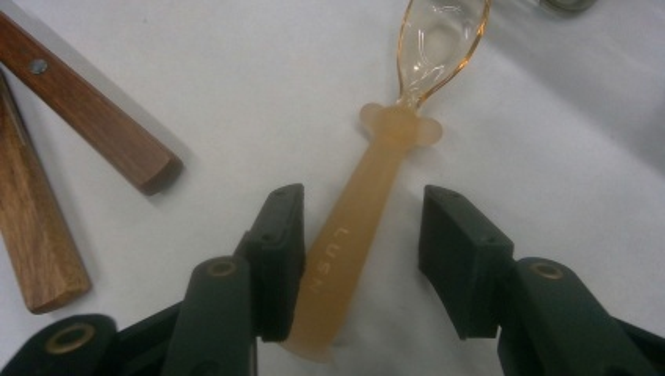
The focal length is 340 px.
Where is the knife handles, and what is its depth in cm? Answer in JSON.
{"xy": [85, 118], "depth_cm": 11.6}
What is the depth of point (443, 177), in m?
0.114
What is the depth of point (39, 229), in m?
0.110
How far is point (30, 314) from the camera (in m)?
0.116
